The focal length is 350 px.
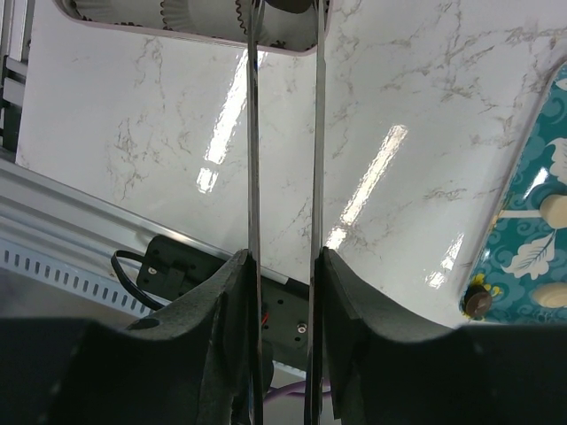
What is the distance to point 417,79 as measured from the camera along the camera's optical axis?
286mm

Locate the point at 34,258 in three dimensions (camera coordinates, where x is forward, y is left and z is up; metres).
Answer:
(0.372, 0.276, -0.049)

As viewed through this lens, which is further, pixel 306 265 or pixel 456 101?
pixel 306 265

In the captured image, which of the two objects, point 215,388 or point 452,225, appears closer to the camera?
point 215,388

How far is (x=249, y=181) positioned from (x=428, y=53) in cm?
18.7

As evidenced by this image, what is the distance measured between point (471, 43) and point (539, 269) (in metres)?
0.238

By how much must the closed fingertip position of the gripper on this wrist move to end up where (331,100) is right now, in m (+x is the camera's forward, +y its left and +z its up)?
(0.147, -0.039, 0.115)

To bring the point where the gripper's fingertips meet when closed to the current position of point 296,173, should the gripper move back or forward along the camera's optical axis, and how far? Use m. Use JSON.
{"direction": "forward", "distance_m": 0.176}

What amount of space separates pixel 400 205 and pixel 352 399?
28.0 centimetres

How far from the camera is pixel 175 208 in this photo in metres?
0.345

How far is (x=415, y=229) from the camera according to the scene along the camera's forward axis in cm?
34.5

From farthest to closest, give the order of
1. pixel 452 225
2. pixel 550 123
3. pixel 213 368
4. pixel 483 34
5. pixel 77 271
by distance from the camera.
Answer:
pixel 77 271 > pixel 452 225 > pixel 550 123 > pixel 483 34 > pixel 213 368

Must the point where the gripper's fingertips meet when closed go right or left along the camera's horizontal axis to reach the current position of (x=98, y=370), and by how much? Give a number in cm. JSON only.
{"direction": "left", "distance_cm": 1.8}

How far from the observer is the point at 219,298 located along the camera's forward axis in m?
0.092

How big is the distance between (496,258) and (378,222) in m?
0.129

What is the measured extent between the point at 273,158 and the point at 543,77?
23.5cm

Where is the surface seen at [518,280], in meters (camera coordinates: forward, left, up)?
(0.361, -0.242, -0.070)

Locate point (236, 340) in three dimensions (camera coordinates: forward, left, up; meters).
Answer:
(0.100, 0.015, -0.037)

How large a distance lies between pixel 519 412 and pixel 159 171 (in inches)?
13.24

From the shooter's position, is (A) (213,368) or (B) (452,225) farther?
(B) (452,225)

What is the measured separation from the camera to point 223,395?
83mm

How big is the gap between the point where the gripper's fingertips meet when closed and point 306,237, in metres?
0.205

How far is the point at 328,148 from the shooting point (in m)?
0.314

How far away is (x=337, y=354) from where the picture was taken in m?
0.096

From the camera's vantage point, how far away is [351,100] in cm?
29.5

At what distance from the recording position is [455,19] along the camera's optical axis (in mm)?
267

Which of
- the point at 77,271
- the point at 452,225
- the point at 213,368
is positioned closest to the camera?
the point at 213,368
